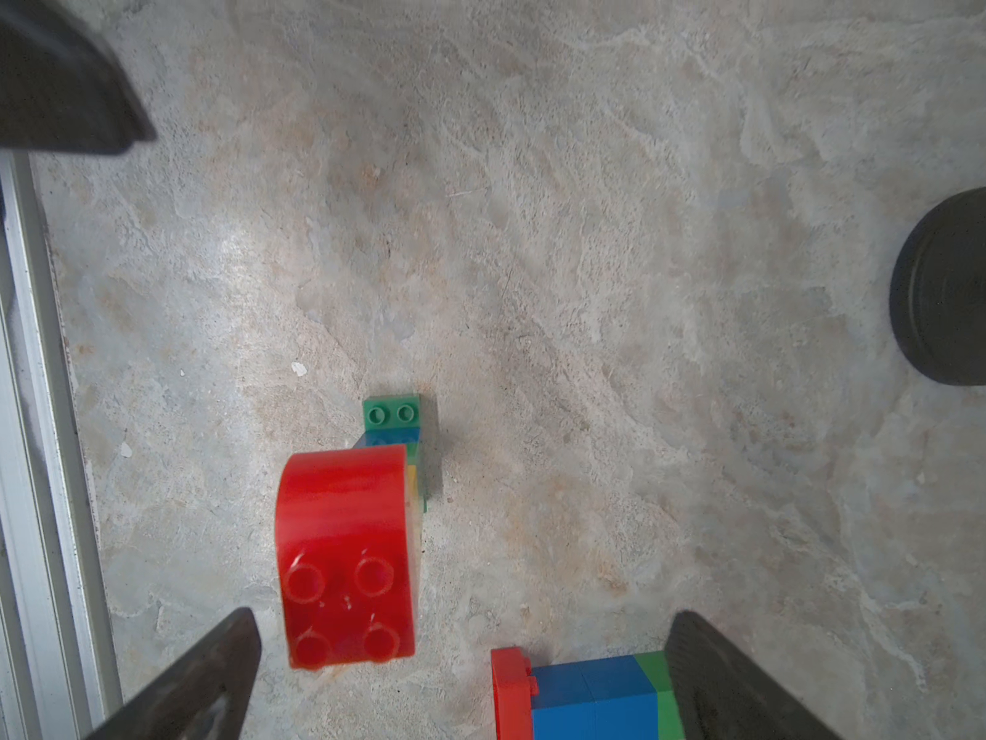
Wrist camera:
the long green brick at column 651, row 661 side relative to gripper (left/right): right
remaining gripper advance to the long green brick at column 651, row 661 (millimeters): 108
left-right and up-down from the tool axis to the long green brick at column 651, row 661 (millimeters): 121 to the right; 185 down
